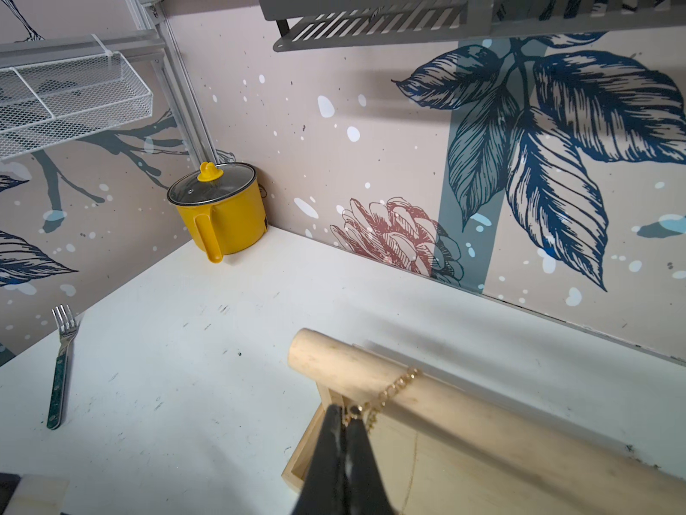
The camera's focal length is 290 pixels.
* **pixel (146, 315) rearward offset from pixel (550, 149):** 16 centimetres.
* **pixel (421, 132)–pixel (146, 315) distance:** 52 centimetres.
* **pixel (225, 180) distance from viewpoint:** 56 centimetres.
* **est. distance pixel (225, 180) to pixel (403, 257):** 37 centimetres.
* **estimated depth of pixel (485, 198):** 41 centimetres.
* **3D dist pixel (524, 99) to pixel (485, 198):** 12 centimetres.
* **pixel (403, 257) depth value:** 54 centimetres.
* **sensor-to-pixel (421, 132) distance:** 41 centimetres.
